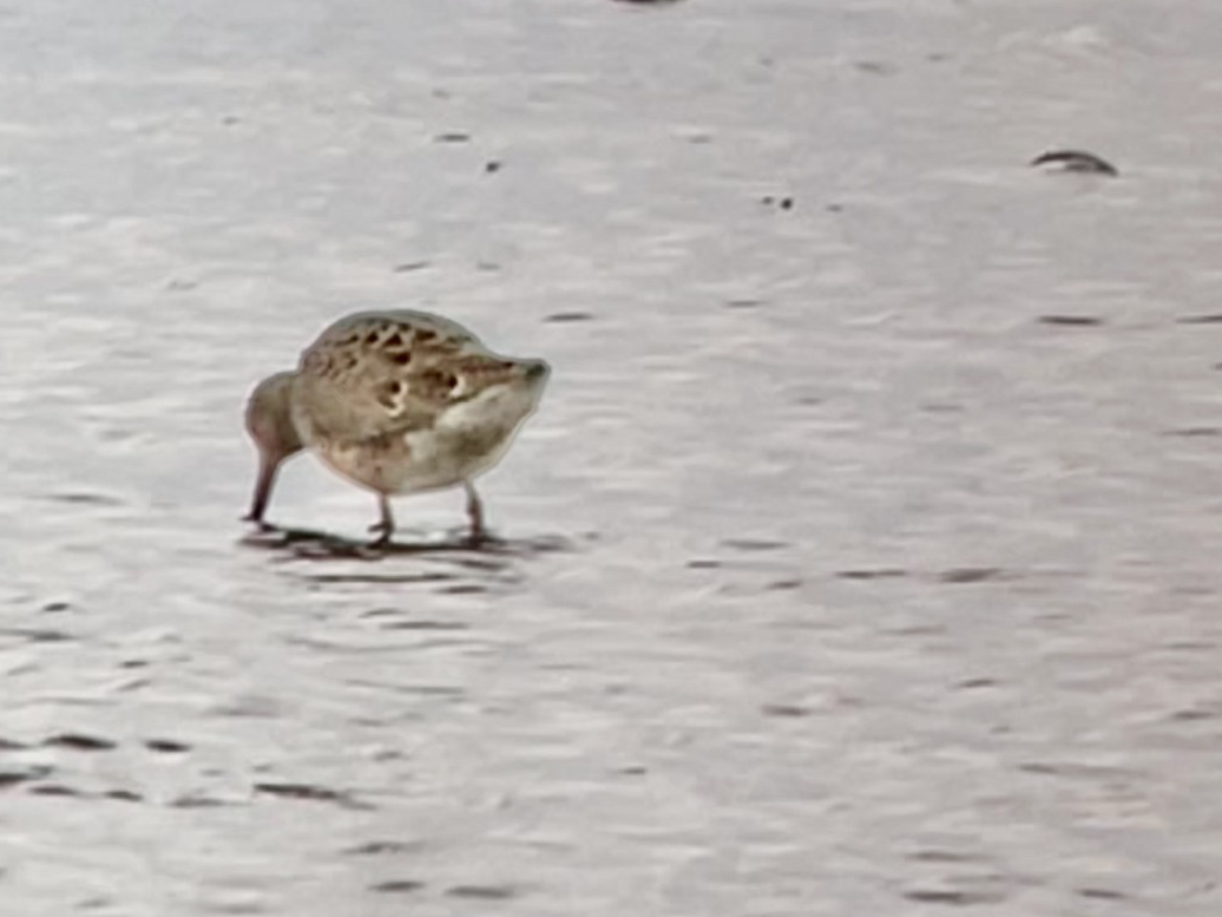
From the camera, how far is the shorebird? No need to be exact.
3.4 m
